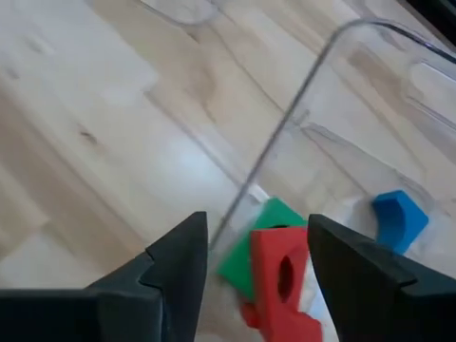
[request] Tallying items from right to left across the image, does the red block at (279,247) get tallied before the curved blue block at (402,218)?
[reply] No.
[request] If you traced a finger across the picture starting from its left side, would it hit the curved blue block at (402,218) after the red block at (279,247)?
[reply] Yes.
